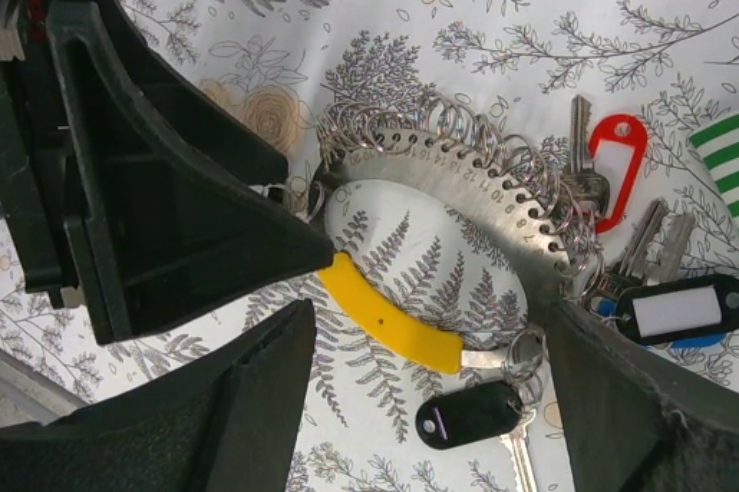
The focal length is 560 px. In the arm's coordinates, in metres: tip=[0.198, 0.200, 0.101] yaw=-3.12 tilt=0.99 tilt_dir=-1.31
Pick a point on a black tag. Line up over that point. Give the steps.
Black tag: at (481, 412)
Going straight down, the gripper lands at: (511, 301)
Gap right in the image ~ -0.012 m
Gap up in the image ~ -0.047 m
Image right, in the arm's axes = (cos(yaw), sin(yaw)) = (cos(-3.12), sin(-3.12)) = (-1.000, -0.022)
Image up, in the arm's axes = (-sin(yaw), cos(yaw)) = (0.022, -1.000)
Move = gap right * image right + gap up * image up = -0.012 * (-1.000, -0.022) + (-0.047) * (0.022, -1.000) = (0.011, 0.047) m
Goal = tip + move = (0.198, 0.200) + (0.011, 0.047) = (0.209, 0.247) m
Length of the move = sqrt(0.011**2 + 0.047**2) = 0.048 m
Already lined up (within 0.02 m)? 0.048 >= 0.02, so no
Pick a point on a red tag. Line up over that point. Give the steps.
Red tag: at (619, 139)
Going straight down, the gripper lands at: (511, 301)
Gap right in the image ~ 0.045 m
Gap up in the image ~ 0.064 m
Image right, in the arm's axes = (cos(yaw), sin(yaw)) = (cos(-3.12), sin(-3.12)) = (-1.000, -0.022)
Image up, in the arm's axes = (-sin(yaw), cos(yaw)) = (0.022, -1.000)
Move = gap right * image right + gap up * image up = 0.045 * (-1.000, -0.022) + 0.064 * (0.022, -1.000) = (-0.044, -0.065) m
Goal = tip + move = (0.198, 0.200) + (-0.044, -0.065) = (0.154, 0.135) m
Length of the move = sqrt((-0.044)**2 + (-0.065)**2) = 0.078 m
Already lined up (within 0.02 m)? 0.078 >= 0.02, so no
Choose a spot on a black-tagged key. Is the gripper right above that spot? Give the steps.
Black-tagged key: at (711, 304)
Going straight down, the gripper lands at: (511, 301)
Gap right in the image ~ 0.077 m
Gap up in the image ~ -0.001 m
Image right, in the arm's axes = (cos(yaw), sin(yaw)) = (cos(-3.12), sin(-3.12)) = (-1.000, -0.022)
Image up, in the arm's axes = (-sin(yaw), cos(yaw)) = (0.022, -1.000)
Move = gap right * image right + gap up * image up = 0.077 * (-1.000, -0.022) + (-0.001) * (0.022, -1.000) = (-0.077, -0.001) m
Goal = tip + move = (0.198, 0.200) + (-0.077, -0.001) = (0.121, 0.199) m
Length of the move = sqrt((-0.077)**2 + (-0.001)**2) = 0.077 m
Lined up (within 0.02 m)? 0.077 >= 0.02, so no
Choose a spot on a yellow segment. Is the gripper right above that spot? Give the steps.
Yellow segment: at (415, 340)
Going straight down, the gripper lands at: (511, 301)
Gap right in the image ~ -0.041 m
Gap up in the image ~ -0.017 m
Image right, in the arm's axes = (cos(yaw), sin(yaw)) = (cos(-3.12), sin(-3.12)) = (-1.000, -0.022)
Image up, in the arm's axes = (-sin(yaw), cos(yaw)) = (0.022, -1.000)
Move = gap right * image right + gap up * image up = -0.041 * (-1.000, -0.022) + (-0.017) * (0.022, -1.000) = (0.041, 0.018) m
Goal = tip + move = (0.198, 0.200) + (0.041, 0.018) = (0.239, 0.218) m
Length of the move = sqrt(0.041**2 + 0.018**2) = 0.045 m
Lined up (within 0.02 m)? 0.045 >= 0.02, so no
